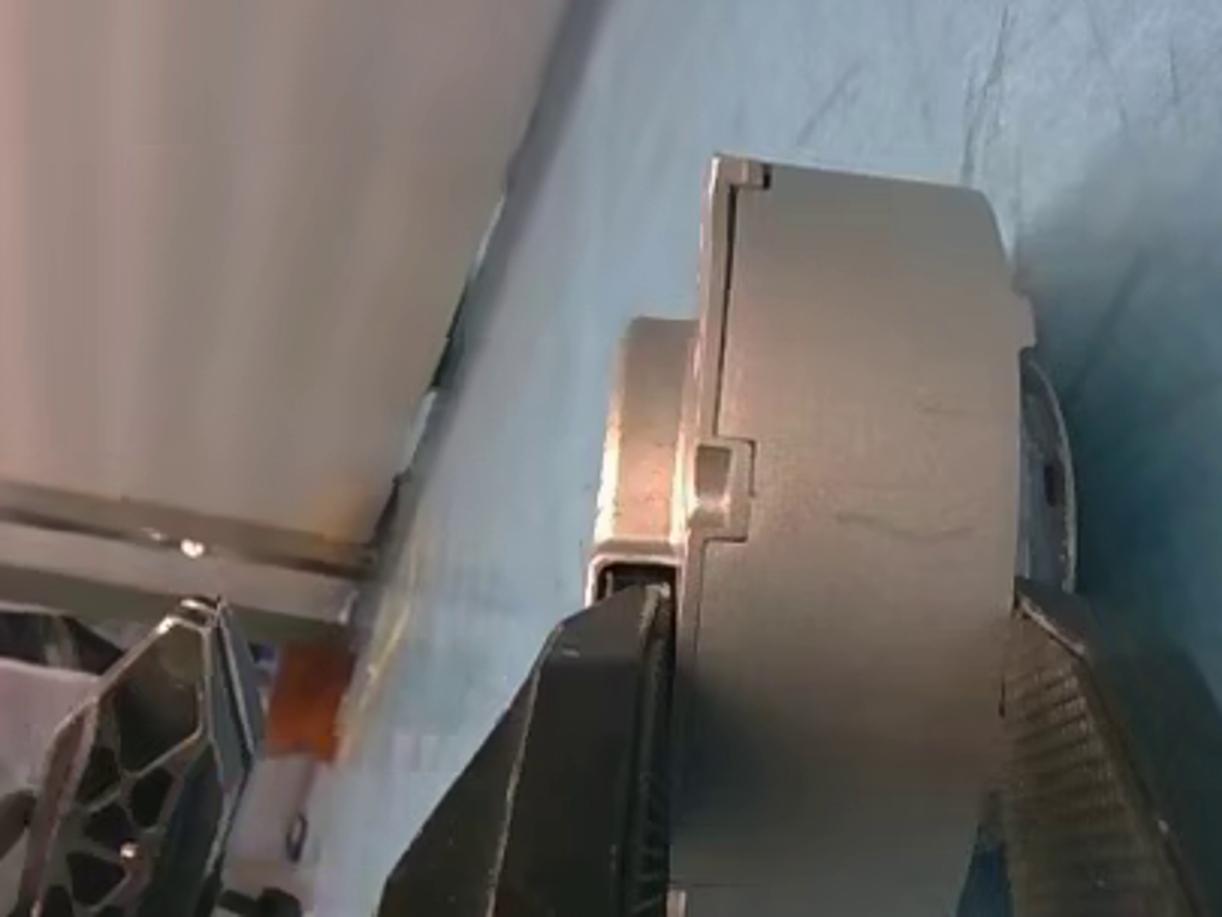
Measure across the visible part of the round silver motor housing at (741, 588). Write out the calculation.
Actual size ≈ 3.5 cm
Edges: (589, 574), (1007, 614)
Size in pixels = √((1007 − 589)² + (614 − 574)²) = 420 px
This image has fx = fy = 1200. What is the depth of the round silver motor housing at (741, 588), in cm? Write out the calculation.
Depth = focal length × actual size / size in pixels = 1200 × 3.5 / 420 = 10.0 cm
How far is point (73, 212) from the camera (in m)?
0.805
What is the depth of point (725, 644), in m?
0.091
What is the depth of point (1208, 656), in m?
0.116
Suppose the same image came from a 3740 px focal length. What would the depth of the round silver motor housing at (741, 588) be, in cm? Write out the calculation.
Depth = focal length × actual size / size in pixels = 3740 × 3.5 / 420 = 31.2 cm
